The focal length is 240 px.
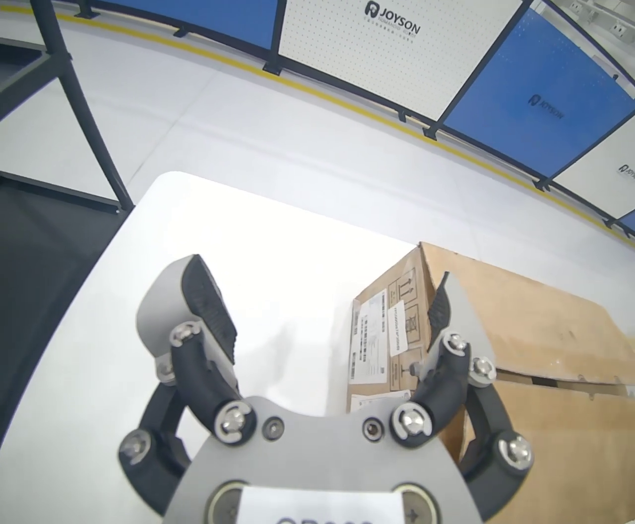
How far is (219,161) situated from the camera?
122.0 centimetres

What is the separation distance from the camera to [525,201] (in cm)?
217.7

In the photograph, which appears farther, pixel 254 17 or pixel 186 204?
pixel 254 17

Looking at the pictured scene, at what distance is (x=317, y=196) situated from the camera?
1.32 metres

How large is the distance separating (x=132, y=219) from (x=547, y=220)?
3.06 meters

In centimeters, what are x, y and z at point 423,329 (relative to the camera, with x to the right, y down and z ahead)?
(8.3, 5.6, 19.6)

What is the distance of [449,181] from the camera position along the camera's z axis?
186.8cm

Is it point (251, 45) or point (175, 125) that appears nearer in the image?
point (175, 125)

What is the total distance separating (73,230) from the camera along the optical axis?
499 mm

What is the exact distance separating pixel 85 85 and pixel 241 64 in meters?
1.04

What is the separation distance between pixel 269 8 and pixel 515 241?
2.45 metres

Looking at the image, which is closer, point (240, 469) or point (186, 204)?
point (240, 469)

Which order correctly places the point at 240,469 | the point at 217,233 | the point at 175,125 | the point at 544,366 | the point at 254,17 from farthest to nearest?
the point at 254,17 > the point at 175,125 > the point at 217,233 > the point at 544,366 > the point at 240,469

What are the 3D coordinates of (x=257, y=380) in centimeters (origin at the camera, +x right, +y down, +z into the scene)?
(-7.9, 14.1, 28.0)

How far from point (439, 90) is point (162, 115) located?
2.04 m

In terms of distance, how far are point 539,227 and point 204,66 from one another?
9.818 ft

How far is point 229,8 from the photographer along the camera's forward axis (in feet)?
4.98

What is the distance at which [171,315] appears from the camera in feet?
0.26

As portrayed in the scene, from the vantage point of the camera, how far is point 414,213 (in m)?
1.53

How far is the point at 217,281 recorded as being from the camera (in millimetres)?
318

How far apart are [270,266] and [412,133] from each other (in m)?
2.23

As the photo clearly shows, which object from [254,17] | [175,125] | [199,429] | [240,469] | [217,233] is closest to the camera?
[240,469]

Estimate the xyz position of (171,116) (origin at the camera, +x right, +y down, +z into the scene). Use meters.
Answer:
(-0.845, -0.816, 1.268)
